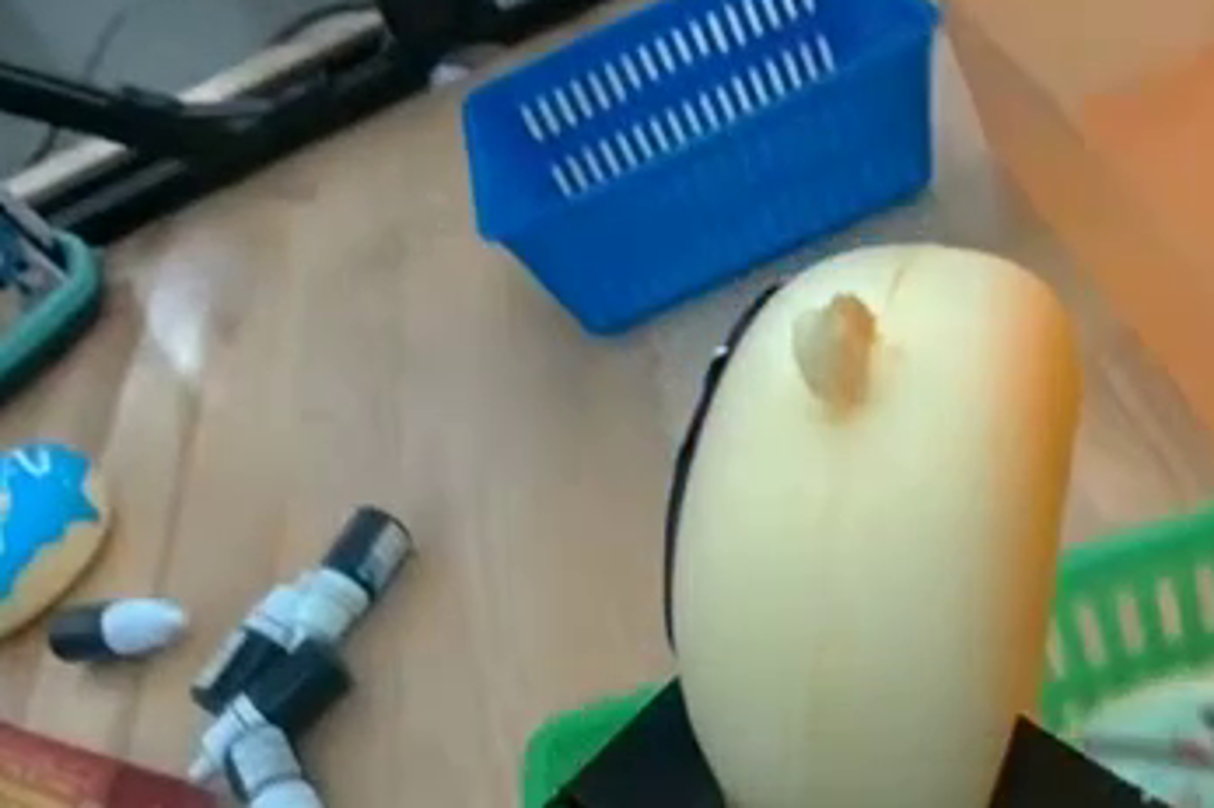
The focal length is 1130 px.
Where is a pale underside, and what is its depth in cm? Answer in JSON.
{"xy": [851, 641], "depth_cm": 7.0}
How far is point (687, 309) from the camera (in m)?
0.377
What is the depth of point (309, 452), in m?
0.407
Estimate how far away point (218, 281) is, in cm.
53.3
